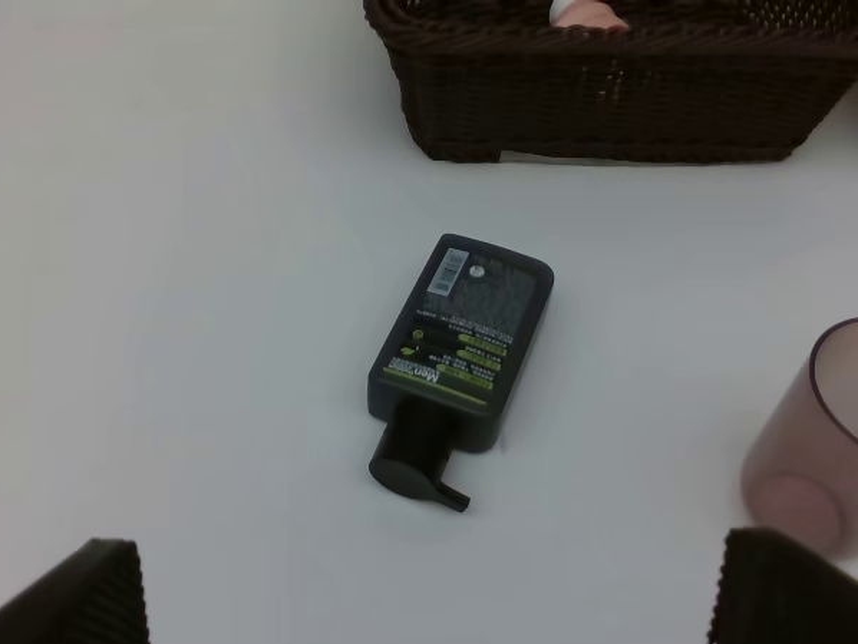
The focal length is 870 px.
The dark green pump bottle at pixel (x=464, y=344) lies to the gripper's right.
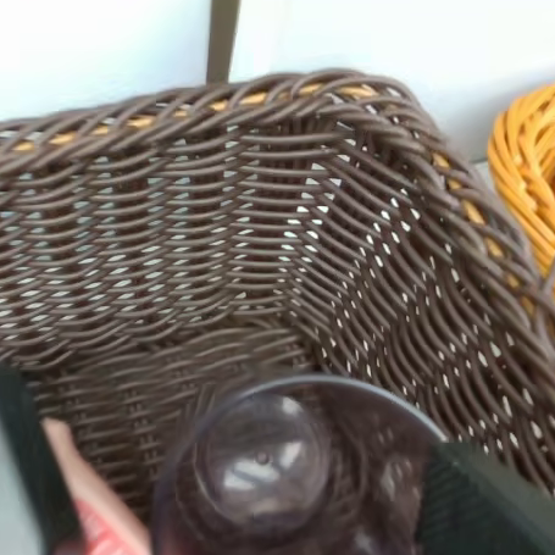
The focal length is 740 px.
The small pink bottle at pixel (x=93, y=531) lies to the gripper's left.
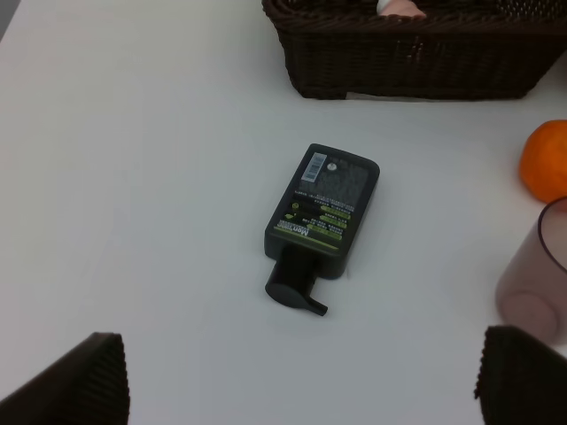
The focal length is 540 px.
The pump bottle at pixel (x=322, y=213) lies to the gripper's right.
